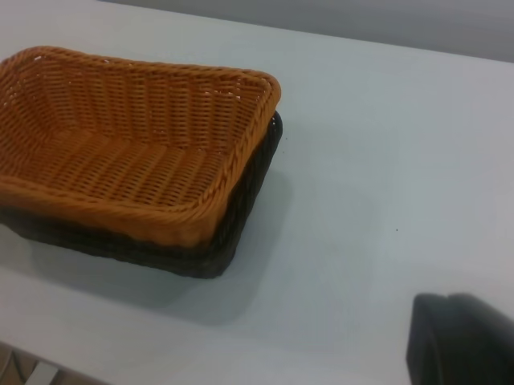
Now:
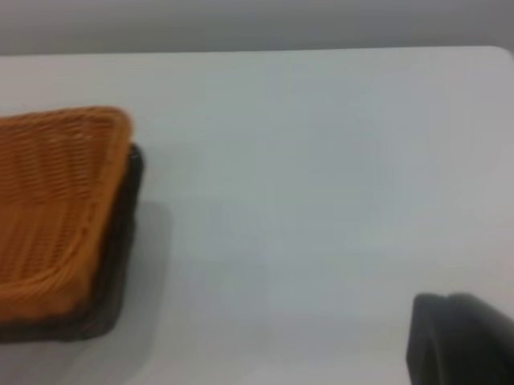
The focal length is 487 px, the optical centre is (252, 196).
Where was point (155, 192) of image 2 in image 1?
[283, 162]
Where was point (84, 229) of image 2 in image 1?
[224, 177]
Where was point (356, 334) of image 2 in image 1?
hidden
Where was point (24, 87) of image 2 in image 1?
[187, 42]
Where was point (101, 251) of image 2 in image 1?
[231, 201]
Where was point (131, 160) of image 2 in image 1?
[273, 125]
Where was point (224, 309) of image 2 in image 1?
[325, 287]
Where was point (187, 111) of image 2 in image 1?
[330, 93]
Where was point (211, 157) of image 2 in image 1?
[344, 142]
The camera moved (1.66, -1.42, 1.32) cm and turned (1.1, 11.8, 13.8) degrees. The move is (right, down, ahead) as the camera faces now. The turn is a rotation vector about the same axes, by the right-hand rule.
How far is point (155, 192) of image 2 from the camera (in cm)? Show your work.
Match in image 1: (283, 162)
Lens distortion: small
Without the rotation = (283, 162) rotated by (-1.1, -11.8, -13.8) degrees = (175, 177)
Shift in x = 175 - 155 = 20 px
Pixels from centre = 175 - 252 = -77 px
Depth = (focal length * move right - pixels from centre * move ahead) / shift = (487 * 1.66 - (-77) * 1.32) / 20 = (808.42 - (-101.64)) / 20 = 910.06 / 20 = 45.5 cm
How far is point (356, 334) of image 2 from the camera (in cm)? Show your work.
Match in image 1: hidden, so can't triangulate
Depth by eye: about 36.5 cm
